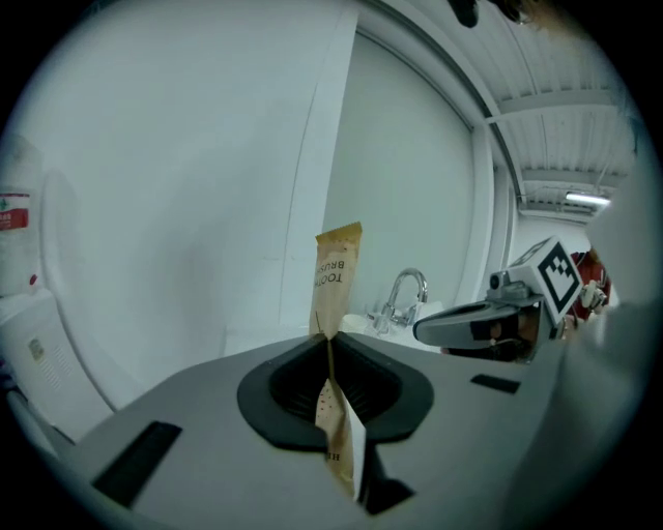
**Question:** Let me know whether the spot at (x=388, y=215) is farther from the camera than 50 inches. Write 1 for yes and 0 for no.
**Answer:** 0

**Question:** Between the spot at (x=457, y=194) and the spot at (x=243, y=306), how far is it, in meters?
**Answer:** Best guess: 1.496 meters.

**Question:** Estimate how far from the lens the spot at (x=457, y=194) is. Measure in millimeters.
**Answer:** I'd estimate 959 millimeters.

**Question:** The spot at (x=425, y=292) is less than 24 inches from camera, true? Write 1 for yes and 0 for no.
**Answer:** 1

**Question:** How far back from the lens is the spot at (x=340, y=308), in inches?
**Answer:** I'd say 4.2 inches.

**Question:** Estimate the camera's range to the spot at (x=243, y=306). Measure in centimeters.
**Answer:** It's about 37.5 centimeters away.

